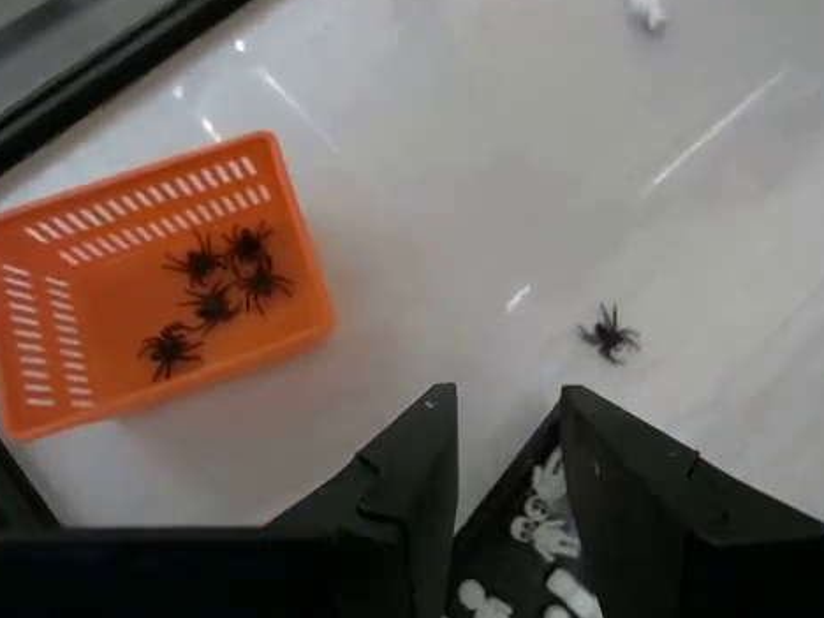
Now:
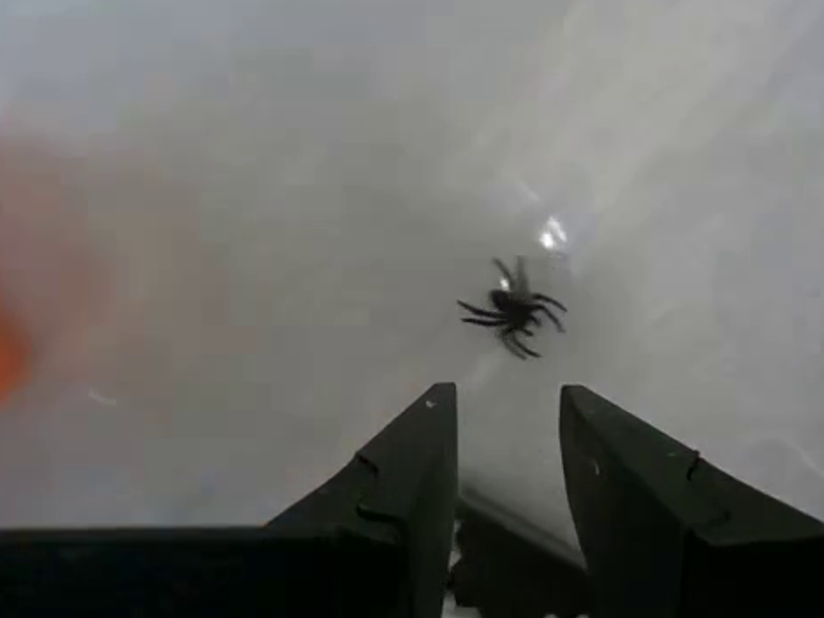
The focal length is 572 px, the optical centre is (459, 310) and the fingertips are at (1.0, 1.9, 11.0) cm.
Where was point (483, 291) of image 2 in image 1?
[591, 322]
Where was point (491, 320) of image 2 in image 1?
[594, 340]
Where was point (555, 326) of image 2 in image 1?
[634, 347]
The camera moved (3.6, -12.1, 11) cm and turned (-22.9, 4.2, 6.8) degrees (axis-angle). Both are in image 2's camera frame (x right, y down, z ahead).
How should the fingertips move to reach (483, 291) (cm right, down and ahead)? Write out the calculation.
In image 1: (591, 322)
Lens distortion: small
Without the rotation = (591, 322) rotated by (22.9, -4.2, -6.8) degrees = (542, 70)
Disparity in y = 70 - 291 = -221 px
Pixels from centre = 70 - 310 = -240 px
Depth = (focal length * move down - pixels from centre * move ahead) / disparity = (572 * (-12.1) - (-240) * 11) / (-221) = (-6921.2 - (-2640)) / (-221) = -4281.2 / (-221) = 19.4 cm
Right of the camera = (x - centre x) * depth / focal length = (483 - 459) * 19.4 / 572 = 0.8 cm
Down from the camera = (y - centre y) * depth / focal length = (291 - 310) * 19.4 / 572 = -0.6 cm
From the fingertips = (right, down, depth) - fingertips = (0.8, -0.6, 19.4) - (1.0, 1.9, 11.0) = (-0.2, -2.5, 8.4) cm
Between the fingers? no
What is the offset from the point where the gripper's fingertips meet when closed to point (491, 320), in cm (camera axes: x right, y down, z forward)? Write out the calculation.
In image 1: (594, 340)
Lens distortion: small
Without the rotation = (594, 340) rotated by (22.9, -4.2, -6.8) degrees = (546, 90)
Disparity in y = 90 - 320 = -230 px
Pixels from centre = 90 - 310 = -220 px
Depth = (focal length * move down - pixels from centre * move ahead) / disparity = (572 * (-12.1) - (-220) * 11) / (-230) = (-6921.2 - (-2420)) / (-230) = -4501.2 / (-230) = 19.6 cm
Right of the camera = (x - centre x) * depth / focal length = (491 - 459) * 19.6 / 572 = 1.1 cm
Down from the camera = (y - centre y) * depth / focal length = (320 - 310) * 19.6 / 572 = 0.3 cm
From the fingertips = (right, down, depth) - fingertips = (1.1, 0.3, 19.6) - (1.0, 1.9, 11.0) = (0.1, -1.6, 8.6) cm
Between the fingers? no
